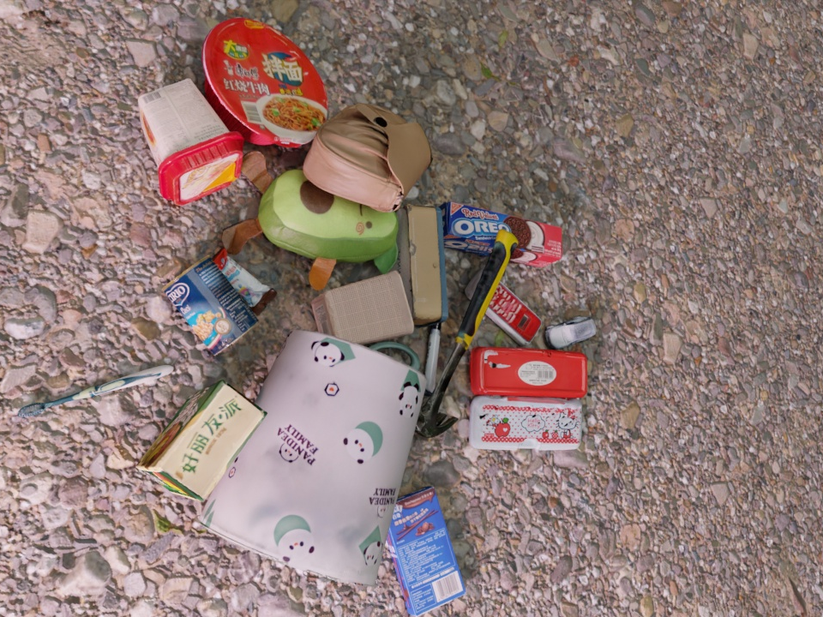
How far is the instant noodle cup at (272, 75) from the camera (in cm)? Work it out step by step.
Edges: (261, 21), (261, 145)
Actual span ≈ 16.9 cm
Apparent span = 145 - 21 = 124 px
Focal length ≈ 790 px
Distance from the camera = focal length * actual span / apparent span = 790 * 16.9 / 124 = 107.7 cm
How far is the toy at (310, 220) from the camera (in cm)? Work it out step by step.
Edges: (242, 171), (397, 238)
Actual span ≈ 23.2 cm
Apparent span = sqrt((397 - 242)^2 + (238 - 171)^2) = 169 px
Distance from the camera = focal length * actual span / apparent span = 790 * 23.2 / 169 = 108.4 cm
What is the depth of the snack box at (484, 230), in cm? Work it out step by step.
Edges: (442, 220), (562, 249)
Actual span ≈ 19.1 cm
Apparent span = sqrt((562 - 442)^2 + (249 - 220)^2) = 123 px
Distance from the camera = focal length * actual span / apparent span = 790 * 19.1 / 123 = 122.7 cm
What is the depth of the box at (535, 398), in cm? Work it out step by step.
Edges: (470, 389), (587, 389)
Actual span ≈ 17.7 cm
Apparent span = 587 - 470 = 117 px
Distance from the camera = focal length * actual span / apparent span = 790 * 17.7 / 117 = 119.5 cm
